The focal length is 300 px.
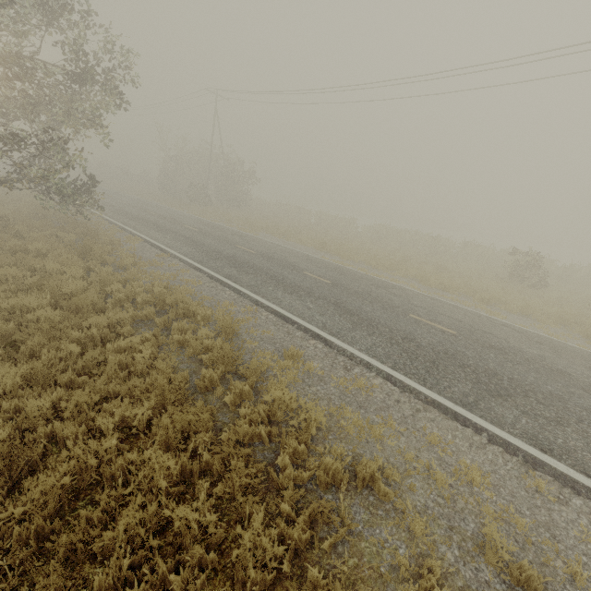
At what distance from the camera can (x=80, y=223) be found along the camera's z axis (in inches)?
616

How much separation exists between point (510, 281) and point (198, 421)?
2030 centimetres

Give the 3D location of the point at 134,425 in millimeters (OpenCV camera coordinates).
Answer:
(-2416, 1945, 4430)

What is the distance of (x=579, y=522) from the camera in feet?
13.6

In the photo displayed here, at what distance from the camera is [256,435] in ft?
15.2

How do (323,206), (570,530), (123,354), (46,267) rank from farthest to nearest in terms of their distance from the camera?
(323,206)
(46,267)
(123,354)
(570,530)

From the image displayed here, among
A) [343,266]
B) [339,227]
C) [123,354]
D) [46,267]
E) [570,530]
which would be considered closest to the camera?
[570,530]

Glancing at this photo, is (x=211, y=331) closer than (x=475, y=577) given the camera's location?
No

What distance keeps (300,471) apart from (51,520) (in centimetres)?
294

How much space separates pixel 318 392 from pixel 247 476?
93.5 inches

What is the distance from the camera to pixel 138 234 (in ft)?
52.7

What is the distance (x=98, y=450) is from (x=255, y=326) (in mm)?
4774

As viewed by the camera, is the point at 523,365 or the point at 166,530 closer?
the point at 166,530

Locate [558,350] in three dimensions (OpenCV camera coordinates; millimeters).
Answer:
(8127, 1700, 9141)

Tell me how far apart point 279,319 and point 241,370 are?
3.19 meters

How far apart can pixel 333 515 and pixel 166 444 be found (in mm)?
2569

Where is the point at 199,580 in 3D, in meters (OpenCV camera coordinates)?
(-0.95, 2.84, 2.95)

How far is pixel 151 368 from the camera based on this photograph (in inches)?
223

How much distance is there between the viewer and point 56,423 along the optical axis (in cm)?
438

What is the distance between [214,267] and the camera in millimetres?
12273

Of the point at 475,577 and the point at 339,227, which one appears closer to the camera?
the point at 475,577

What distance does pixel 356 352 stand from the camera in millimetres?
7402

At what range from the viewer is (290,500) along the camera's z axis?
3.83 m
